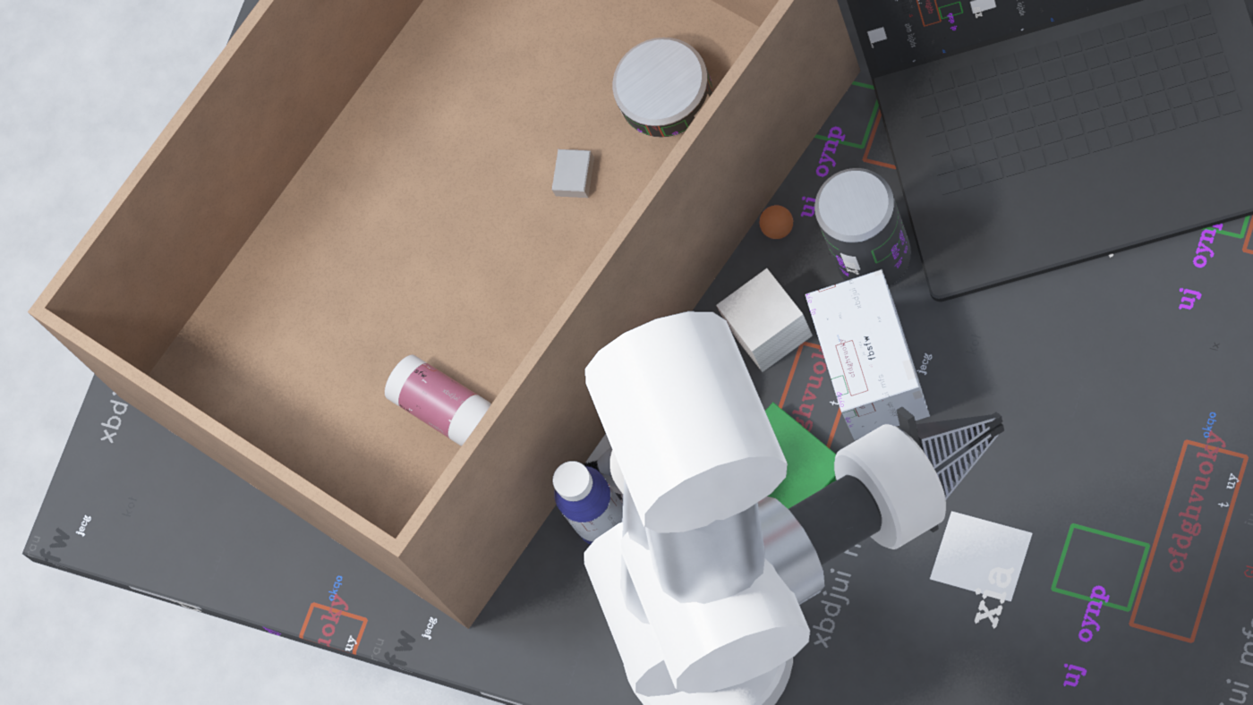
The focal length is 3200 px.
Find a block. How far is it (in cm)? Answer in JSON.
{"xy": [573, 173], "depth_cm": 282.4}
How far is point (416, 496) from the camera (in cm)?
276.9
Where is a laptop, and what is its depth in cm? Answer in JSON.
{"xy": [1060, 127], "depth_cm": 275.1}
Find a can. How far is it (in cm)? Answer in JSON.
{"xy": [863, 225], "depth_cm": 263.9}
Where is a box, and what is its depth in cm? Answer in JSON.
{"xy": [866, 353], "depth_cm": 264.8}
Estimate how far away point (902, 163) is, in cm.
277.1
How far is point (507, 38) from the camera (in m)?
2.903
